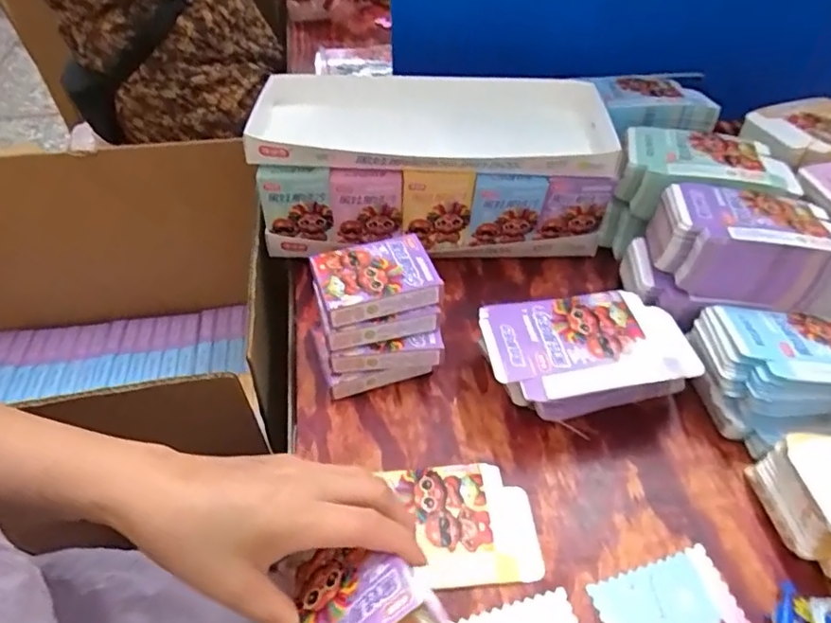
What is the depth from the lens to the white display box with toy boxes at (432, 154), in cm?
57.4
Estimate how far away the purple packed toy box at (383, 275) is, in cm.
44.7
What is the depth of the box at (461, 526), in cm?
39.2
